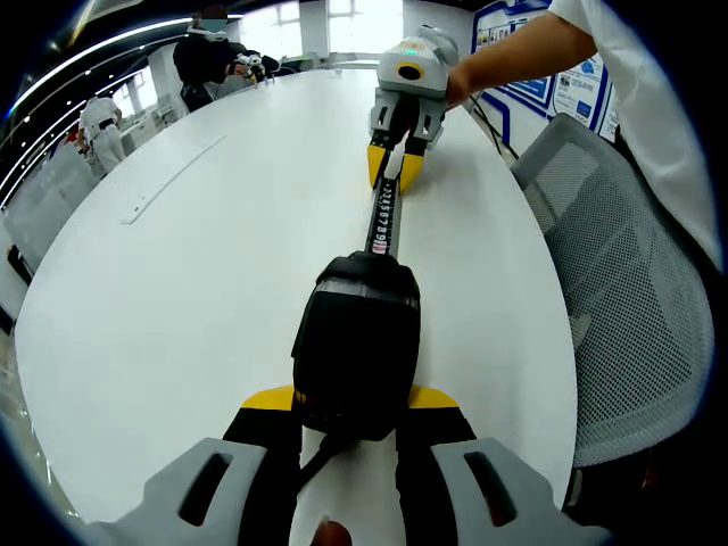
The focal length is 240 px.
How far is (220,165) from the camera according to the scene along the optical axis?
0.322 meters

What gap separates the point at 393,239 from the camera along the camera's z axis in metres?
0.207

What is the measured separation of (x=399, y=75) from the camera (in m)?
0.182

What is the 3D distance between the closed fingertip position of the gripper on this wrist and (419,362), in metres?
0.051

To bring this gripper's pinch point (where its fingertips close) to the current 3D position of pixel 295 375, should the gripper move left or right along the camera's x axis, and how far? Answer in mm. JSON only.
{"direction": "left", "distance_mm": 24}

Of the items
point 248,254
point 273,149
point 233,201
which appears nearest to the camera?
point 248,254

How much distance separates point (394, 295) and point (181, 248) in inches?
9.85

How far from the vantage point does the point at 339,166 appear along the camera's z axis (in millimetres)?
298

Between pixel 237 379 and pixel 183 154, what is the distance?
0.535m

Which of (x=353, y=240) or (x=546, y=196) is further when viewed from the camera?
(x=546, y=196)

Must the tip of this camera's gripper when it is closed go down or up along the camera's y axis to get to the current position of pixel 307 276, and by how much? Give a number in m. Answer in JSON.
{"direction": "up", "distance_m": 0.059}

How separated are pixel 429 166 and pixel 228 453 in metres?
0.357

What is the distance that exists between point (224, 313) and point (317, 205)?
0.145 meters

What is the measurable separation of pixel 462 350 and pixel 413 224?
0.427ft

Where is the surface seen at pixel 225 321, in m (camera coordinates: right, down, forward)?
(-0.105, 0.034, 0.166)

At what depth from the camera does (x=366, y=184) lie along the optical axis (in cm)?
27.0

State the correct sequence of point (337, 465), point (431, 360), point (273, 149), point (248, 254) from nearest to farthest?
point (337, 465) < point (431, 360) < point (248, 254) < point (273, 149)

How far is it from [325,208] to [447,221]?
128 mm

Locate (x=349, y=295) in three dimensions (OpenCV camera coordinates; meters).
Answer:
(-0.003, 0.006, 0.077)

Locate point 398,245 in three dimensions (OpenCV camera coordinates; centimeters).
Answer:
(3.5, -2.9, 21.1)

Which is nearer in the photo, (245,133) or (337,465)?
(337,465)

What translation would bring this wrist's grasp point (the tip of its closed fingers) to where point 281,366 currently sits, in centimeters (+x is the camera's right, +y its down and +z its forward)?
(-5.6, 0.1, 3.3)

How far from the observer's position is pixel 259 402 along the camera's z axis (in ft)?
0.282

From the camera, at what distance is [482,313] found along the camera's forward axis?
173 mm

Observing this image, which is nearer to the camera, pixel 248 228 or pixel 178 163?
pixel 248 228

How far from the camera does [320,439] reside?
12.1 centimetres

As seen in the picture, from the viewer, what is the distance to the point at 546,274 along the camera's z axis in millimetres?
196
